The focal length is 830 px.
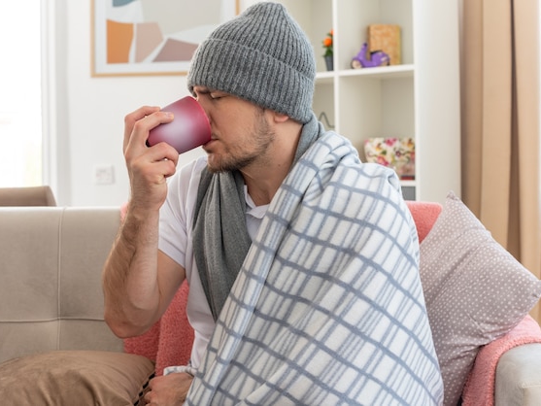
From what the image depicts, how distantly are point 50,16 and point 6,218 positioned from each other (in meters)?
2.37

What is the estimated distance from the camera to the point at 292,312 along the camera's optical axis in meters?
1.49

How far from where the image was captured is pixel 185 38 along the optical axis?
4144mm

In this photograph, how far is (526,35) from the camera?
3.16 m

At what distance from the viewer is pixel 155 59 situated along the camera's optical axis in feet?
13.7

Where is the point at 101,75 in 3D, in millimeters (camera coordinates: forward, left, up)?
(4193, 858, 649)

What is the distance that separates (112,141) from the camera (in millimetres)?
4221

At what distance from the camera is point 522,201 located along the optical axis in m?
3.21

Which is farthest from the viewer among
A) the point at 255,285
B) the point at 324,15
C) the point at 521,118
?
the point at 324,15

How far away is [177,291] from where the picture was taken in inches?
76.1

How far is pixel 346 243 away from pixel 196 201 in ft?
1.31

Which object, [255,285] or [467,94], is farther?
[467,94]

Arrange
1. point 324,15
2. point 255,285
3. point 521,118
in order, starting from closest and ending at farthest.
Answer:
1. point 255,285
2. point 521,118
3. point 324,15

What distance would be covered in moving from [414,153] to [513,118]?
414 mm

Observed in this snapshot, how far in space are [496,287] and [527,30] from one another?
186cm

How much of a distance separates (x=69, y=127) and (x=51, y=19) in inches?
21.9

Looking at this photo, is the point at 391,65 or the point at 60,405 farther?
the point at 391,65

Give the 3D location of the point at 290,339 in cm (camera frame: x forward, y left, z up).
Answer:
(146, -4, -24)

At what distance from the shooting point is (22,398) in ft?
5.28

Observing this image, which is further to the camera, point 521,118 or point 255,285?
point 521,118

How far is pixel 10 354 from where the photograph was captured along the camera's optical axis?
207 centimetres

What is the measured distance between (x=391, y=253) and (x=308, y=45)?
19.0 inches

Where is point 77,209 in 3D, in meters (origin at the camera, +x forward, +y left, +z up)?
(2.15, 0.50, -0.02)
